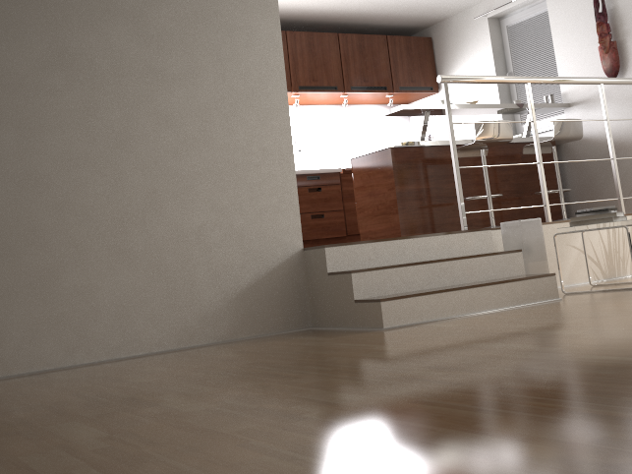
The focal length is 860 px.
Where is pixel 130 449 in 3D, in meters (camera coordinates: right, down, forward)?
(-0.42, 0.48, 2.09)

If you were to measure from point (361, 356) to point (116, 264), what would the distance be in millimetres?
1684

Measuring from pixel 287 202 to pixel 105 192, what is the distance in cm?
105

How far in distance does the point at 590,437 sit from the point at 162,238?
10.8 ft

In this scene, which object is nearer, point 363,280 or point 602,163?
point 363,280

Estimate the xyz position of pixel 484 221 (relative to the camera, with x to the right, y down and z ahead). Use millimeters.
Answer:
(1430, -130, 7353)

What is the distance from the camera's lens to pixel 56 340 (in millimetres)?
4359

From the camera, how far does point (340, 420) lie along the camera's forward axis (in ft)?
6.98

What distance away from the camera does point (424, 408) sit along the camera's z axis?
214 centimetres

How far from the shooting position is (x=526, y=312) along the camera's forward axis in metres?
4.42

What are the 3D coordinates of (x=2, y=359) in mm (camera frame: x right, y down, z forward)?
(-1467, 558, 4239)

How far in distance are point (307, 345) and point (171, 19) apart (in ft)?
6.54

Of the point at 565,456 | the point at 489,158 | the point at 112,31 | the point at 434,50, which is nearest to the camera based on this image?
the point at 565,456

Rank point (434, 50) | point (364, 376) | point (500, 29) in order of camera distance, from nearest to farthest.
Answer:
point (364, 376) < point (500, 29) < point (434, 50)

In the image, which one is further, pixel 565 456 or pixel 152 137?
pixel 152 137

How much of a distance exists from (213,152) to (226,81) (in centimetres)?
43

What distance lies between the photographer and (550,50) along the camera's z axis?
8057 mm

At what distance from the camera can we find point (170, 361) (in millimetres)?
4094

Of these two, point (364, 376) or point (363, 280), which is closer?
point (364, 376)

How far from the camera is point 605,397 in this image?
1997 mm

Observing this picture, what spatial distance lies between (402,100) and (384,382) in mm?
7319

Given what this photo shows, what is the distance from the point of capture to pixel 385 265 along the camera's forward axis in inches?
197

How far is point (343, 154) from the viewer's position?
946 centimetres
